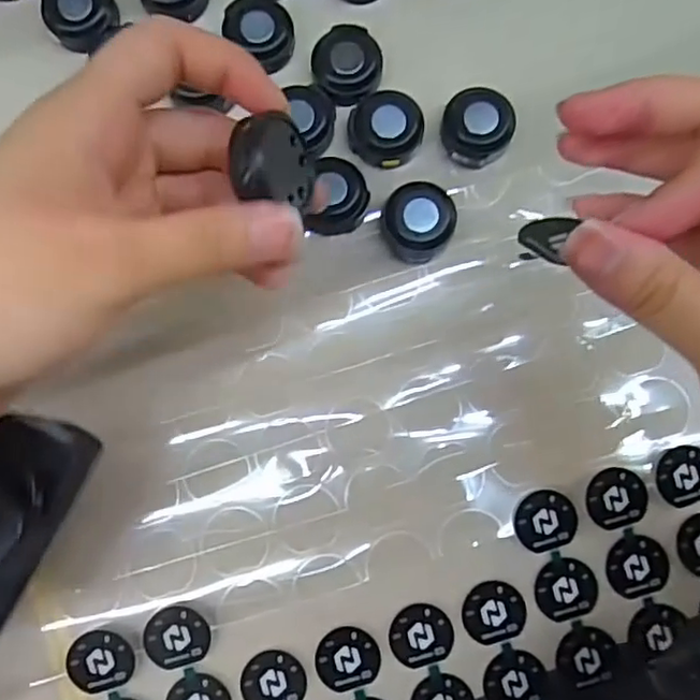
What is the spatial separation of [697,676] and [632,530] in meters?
0.09

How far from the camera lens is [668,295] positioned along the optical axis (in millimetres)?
151

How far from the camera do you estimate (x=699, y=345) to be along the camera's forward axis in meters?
0.15

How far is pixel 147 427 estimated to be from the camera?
0.888 ft

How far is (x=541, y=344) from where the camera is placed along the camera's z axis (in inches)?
10.54

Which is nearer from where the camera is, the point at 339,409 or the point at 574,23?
the point at 339,409

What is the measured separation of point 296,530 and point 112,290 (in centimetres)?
13.7

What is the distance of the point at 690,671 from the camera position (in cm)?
17.8

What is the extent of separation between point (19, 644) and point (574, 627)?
214 millimetres

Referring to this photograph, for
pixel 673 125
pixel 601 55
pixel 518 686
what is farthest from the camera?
pixel 601 55

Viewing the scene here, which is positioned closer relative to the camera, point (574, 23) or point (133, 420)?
point (133, 420)

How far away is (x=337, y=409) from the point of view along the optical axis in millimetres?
271

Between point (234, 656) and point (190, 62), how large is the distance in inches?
8.09

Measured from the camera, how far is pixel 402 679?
0.836ft

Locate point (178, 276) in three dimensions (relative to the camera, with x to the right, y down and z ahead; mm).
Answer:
(-43, -18, 168)

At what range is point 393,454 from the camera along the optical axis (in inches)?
10.37

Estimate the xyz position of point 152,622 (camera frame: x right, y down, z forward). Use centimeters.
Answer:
(-7.3, 10.1, 25.0)

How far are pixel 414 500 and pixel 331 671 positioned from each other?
7.1cm

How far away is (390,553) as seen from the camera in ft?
0.84

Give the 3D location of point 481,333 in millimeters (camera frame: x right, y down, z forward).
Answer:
(53, -7, 273)

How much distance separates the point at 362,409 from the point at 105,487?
10.6 centimetres

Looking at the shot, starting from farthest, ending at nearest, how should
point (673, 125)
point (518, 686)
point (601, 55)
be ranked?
point (601, 55), point (518, 686), point (673, 125)

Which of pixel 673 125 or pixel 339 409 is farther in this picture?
pixel 339 409
